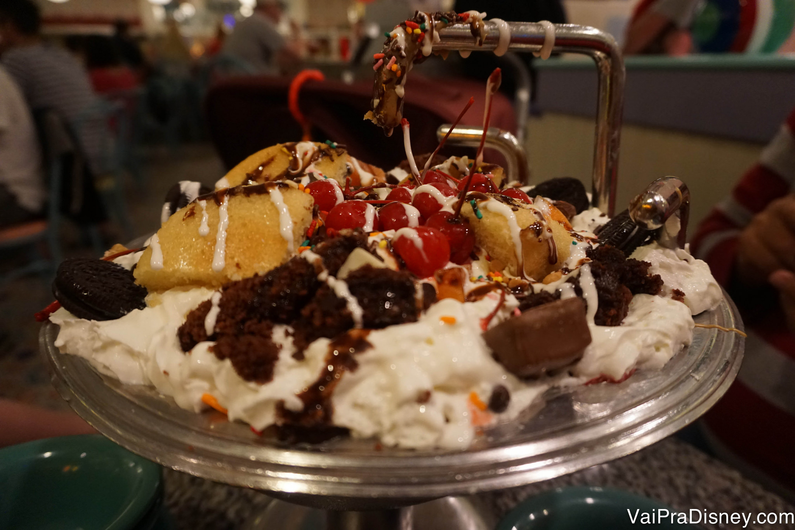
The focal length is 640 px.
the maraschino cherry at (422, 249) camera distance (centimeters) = 28.8
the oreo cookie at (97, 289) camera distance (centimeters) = 30.3
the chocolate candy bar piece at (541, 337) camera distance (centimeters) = 24.7
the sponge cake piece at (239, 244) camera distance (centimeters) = 30.6
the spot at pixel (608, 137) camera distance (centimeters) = 43.7
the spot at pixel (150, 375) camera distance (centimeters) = 27.5
